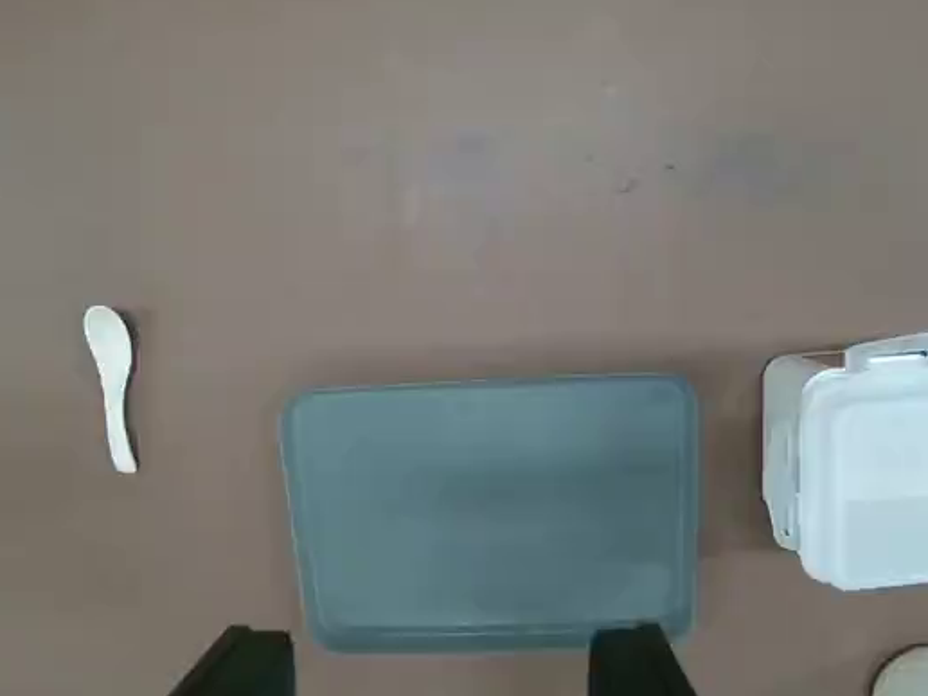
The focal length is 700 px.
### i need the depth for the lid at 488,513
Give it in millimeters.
Depth: 604 mm.

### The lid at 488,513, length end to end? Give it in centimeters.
Best guess, 35.0 cm.

